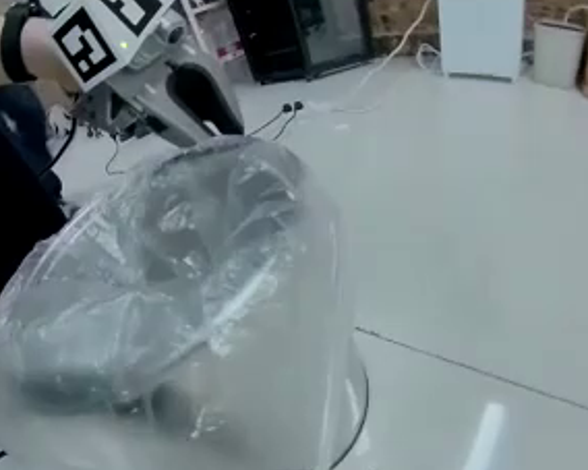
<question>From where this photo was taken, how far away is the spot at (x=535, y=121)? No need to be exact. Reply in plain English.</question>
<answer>In camera coordinates, the spot at (x=535, y=121) has a depth of 78 centimetres.</answer>
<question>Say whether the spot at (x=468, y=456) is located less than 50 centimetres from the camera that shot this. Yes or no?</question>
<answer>yes</answer>
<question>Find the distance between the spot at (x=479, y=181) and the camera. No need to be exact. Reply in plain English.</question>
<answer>Along the camera's viewing axis, the spot at (x=479, y=181) is 62 centimetres out.</answer>
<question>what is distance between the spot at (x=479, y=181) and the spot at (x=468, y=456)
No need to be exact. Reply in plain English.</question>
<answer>The direct distance between the spot at (x=479, y=181) and the spot at (x=468, y=456) works out to 56 centimetres.</answer>
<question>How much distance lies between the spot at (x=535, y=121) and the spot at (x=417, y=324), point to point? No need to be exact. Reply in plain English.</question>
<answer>The distance of the spot at (x=535, y=121) from the spot at (x=417, y=324) is about 80 centimetres.</answer>
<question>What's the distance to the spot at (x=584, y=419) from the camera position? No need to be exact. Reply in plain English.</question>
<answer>The photo places the spot at (x=584, y=419) at a depth of 23 centimetres.</answer>
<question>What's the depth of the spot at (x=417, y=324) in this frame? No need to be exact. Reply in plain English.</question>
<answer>From the viewpoint of this photo, the spot at (x=417, y=324) is 41 centimetres away.</answer>
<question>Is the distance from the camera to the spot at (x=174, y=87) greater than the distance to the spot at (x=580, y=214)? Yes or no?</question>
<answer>no</answer>
